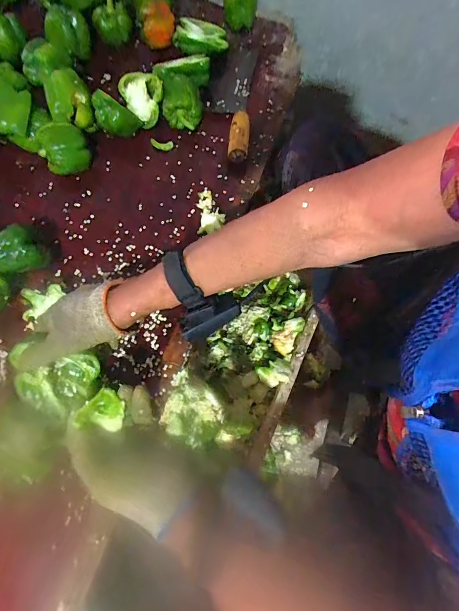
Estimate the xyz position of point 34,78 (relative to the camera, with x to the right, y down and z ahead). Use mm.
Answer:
(-291, -340, 518)

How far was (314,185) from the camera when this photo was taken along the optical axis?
29.4cm

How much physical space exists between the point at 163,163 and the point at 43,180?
7.24 inches

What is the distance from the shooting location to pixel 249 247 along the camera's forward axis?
31.4 centimetres

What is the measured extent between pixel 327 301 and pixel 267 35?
0.47 m

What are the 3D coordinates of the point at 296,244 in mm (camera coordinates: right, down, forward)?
(60, -55, 312)

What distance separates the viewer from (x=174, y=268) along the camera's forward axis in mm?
344

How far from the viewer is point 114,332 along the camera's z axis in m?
0.37

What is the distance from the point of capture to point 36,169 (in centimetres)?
53.4

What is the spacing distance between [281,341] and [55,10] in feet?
2.06

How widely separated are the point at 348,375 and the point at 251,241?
54.3 centimetres

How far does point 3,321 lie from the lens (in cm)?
45.1

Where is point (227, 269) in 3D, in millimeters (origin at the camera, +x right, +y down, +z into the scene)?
(-2, -35, 332)

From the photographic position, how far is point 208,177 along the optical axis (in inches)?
20.93

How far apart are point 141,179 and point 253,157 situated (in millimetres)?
173

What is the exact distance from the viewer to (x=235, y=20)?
58.8cm

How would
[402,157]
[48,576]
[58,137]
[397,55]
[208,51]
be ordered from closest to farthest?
[402,157]
[48,576]
[58,137]
[208,51]
[397,55]

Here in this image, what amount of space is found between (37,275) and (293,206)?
367 millimetres

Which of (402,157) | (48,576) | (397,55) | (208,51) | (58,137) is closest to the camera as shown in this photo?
(402,157)

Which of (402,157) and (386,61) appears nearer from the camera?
(402,157)

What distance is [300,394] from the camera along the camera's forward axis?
2.508ft

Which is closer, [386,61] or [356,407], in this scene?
[386,61]

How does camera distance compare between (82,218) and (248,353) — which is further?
(248,353)
